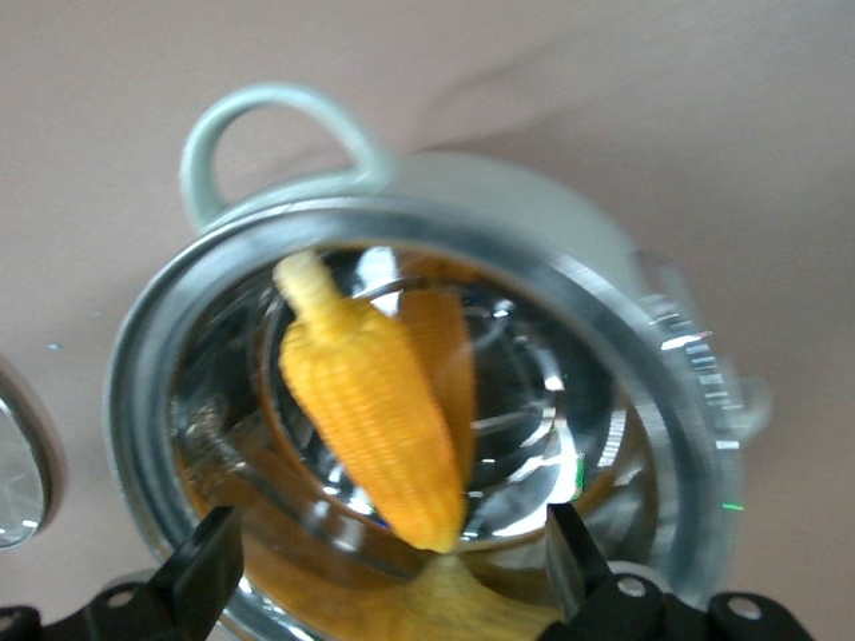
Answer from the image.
Question: Lining up with the corn near (349, 363) — what's the left/right and up/down move for the gripper in centimeters?
Answer: left by 2.1, then up by 3.8

Question: Estimate how far from the lens the corn near (349, 363) is. Report lengths in centimeters. Number only.
Answer: 20.4

